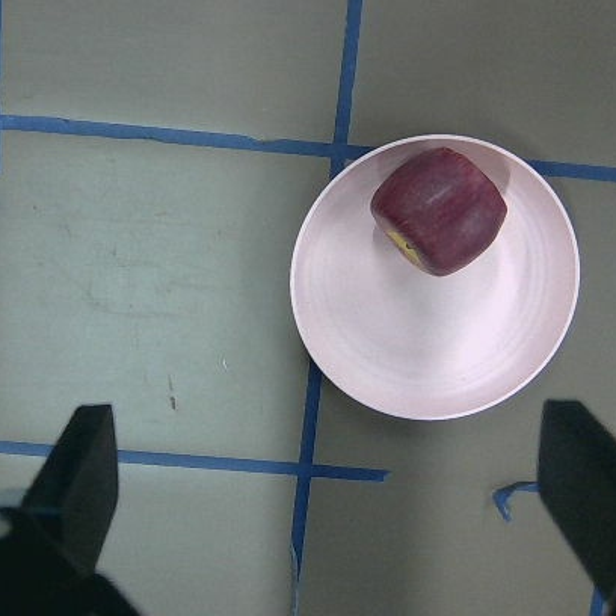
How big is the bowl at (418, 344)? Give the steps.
Real size ≈ 19.7 cm
Edge pixels: (290, 277), (579, 277)
Size in the image = 579 - 290 = 289 px
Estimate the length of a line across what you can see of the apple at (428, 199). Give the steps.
Real size ≈ 7.2 cm
Edge pixels: (397, 168), (481, 251)
Size in the image = sqrt((481 - 397)^2 + (251 - 168)^2) = 118 px
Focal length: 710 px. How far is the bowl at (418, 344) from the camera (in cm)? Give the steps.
Depth = focal length * real size / size in the image = 710 * 19.7 / 289 = 48.4 cm
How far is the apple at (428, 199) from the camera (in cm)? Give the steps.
Depth = focal length * real size / size in the image = 710 * 7.2 / 118 = 43.3 cm
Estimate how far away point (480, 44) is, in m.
0.48
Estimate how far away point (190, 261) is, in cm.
50.2
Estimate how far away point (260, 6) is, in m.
0.47
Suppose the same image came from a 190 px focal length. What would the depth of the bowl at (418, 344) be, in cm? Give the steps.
Depth = focal length * real size / size in the image = 190 * 19.7 / 289 = 13.0 cm
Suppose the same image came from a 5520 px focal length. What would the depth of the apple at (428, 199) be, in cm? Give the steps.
Depth = focal length * real size / size in the image = 5520 * 7.2 / 118 = 336.8 cm
